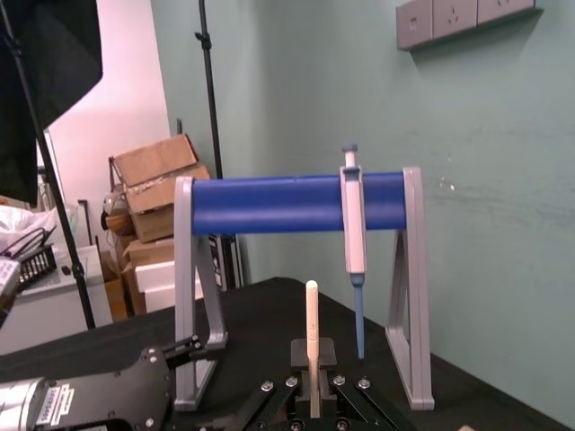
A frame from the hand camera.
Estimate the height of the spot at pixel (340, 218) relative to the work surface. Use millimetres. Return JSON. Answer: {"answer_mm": 220}
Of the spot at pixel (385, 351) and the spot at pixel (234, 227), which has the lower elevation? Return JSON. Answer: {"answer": "spot at pixel (385, 351)"}
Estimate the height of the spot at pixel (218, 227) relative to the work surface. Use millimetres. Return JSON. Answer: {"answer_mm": 214}
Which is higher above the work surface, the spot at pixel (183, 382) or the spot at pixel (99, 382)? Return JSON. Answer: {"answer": "spot at pixel (99, 382)"}
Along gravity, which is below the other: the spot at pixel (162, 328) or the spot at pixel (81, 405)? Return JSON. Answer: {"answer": "spot at pixel (162, 328)"}
